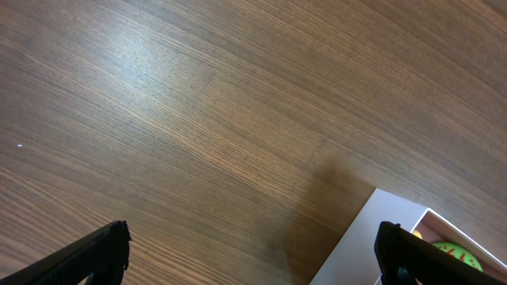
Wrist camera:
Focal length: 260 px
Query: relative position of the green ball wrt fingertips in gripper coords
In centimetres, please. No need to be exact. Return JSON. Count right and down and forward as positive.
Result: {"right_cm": 26, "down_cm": 20, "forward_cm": 16}
